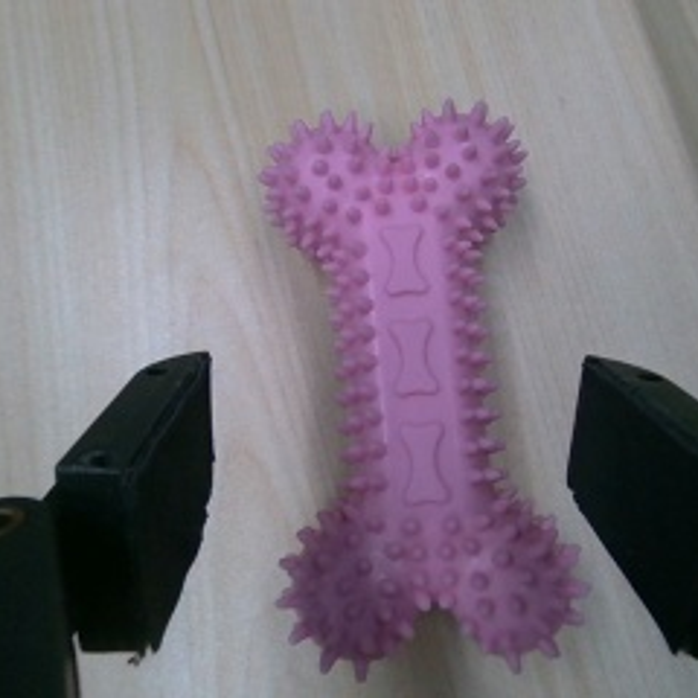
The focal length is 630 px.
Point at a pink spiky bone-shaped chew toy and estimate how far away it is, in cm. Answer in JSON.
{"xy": [428, 539], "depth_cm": 11.8}
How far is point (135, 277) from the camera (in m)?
0.163
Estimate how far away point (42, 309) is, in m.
0.164
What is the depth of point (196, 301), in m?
0.161
